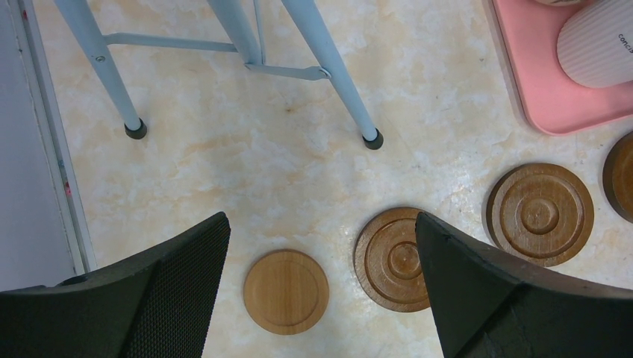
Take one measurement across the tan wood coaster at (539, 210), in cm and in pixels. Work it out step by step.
Actual span ≈ 11.2 cm
Edges: (491, 192), (589, 231)
Span in the image = √((589 − 491)² + (231 − 192)²) = 105 px
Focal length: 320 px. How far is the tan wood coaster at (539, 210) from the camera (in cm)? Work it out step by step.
Distance = focal length × actual span ÷ span in the image = 320 × 11.2 ÷ 105 = 34.1 cm
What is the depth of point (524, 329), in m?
0.069
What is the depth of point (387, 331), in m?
0.345
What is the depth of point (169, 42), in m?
0.242
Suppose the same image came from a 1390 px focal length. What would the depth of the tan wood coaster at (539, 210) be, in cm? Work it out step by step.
Distance = focal length × actual span ÷ span in the image = 1390 × 11.2 ÷ 105 = 148.3 cm
